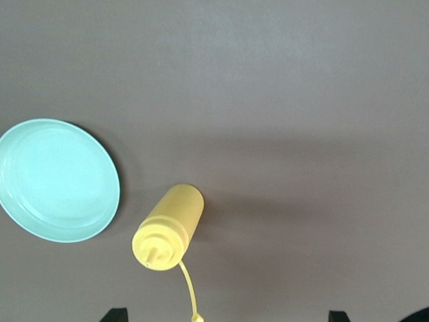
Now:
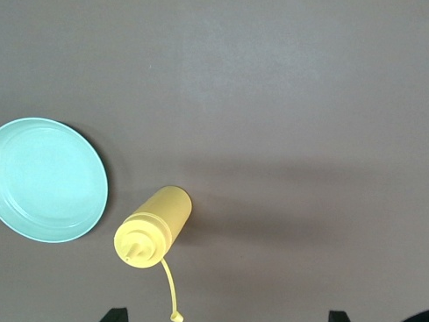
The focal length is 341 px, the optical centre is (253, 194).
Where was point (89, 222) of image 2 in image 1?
[102, 221]
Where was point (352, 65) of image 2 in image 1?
[364, 58]
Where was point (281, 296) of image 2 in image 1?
[293, 289]
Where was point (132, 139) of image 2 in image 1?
[143, 138]
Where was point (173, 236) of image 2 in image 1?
[189, 237]
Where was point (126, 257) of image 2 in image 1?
[146, 262]
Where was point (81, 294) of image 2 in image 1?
[96, 290]
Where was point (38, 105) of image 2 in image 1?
[45, 105]
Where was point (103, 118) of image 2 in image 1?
[113, 116]
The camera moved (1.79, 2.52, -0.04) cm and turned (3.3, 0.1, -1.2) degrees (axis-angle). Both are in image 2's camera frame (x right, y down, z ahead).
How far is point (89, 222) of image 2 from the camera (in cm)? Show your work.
Match in image 1: (102, 221)
Lens distortion: small
Without the rotation = (102, 221) rotated by (-3.3, -0.1, 1.2) degrees = (100, 238)
Shift in y = 238 - 222 = 16 px
Pixels from centre = 238 - 194 = 44 px
Depth = (focal length · move down - pixels from centre · move ahead) / shift = (341 · 2.52 - 44 · (-0.04)) / 16 = (859.32 - (-1.76)) / 16 = 861.08 / 16 = 53.8 cm
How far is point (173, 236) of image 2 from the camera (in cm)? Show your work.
Match in image 1: (189, 237)
Lens distortion: small
Without the rotation = (189, 237) rotated by (-3.3, -0.1, 1.2) degrees = (187, 256)
Shift in y = 256 - 236 = 20 px
Pixels from centre = 256 - 194 = 62 px
Depth = (focal length · move down - pixels from centre · move ahead) / shift = (341 · 2.52 - 62 · (-0.04)) / 20 = (859.32 - (-2.48)) / 20 = 861.8 / 20 = 43.1 cm
